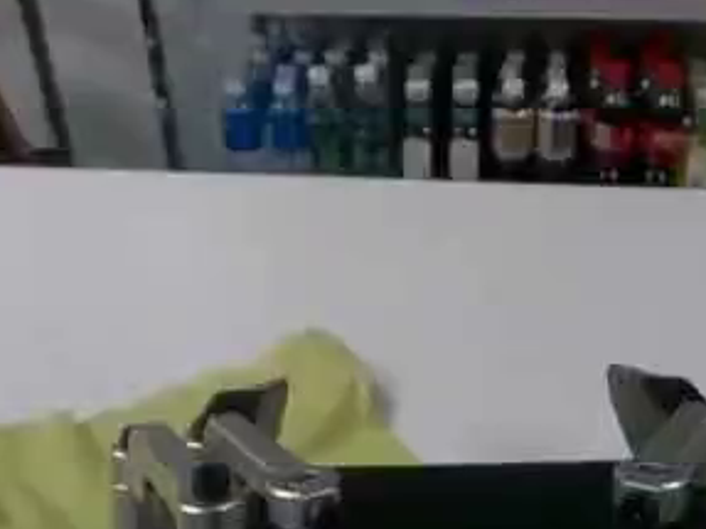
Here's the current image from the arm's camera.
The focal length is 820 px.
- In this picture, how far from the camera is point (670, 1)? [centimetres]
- 104.5cm
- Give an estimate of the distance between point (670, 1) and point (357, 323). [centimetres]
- 87.6cm
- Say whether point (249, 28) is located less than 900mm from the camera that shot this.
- no
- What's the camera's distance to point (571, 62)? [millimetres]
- 1264mm
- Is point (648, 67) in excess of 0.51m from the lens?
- yes
